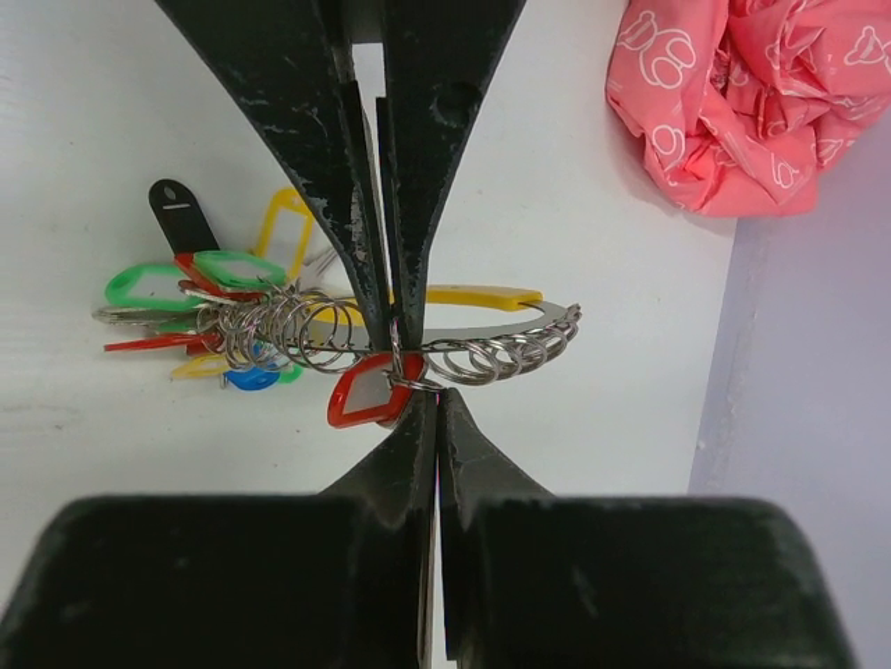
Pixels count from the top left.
how much to nudge the hand left or right for the yellow tag at (286, 198)
No need to be exact. -> left 3 in
Is the yellow tag at (286, 198) still farther away than 4 in along the line the tool tip is pointing? Answer yes or no. -> yes
Euclidean distance, fingertips → the red plastic tag at (364, 397)? No need to be exact. -> approx. 1 in
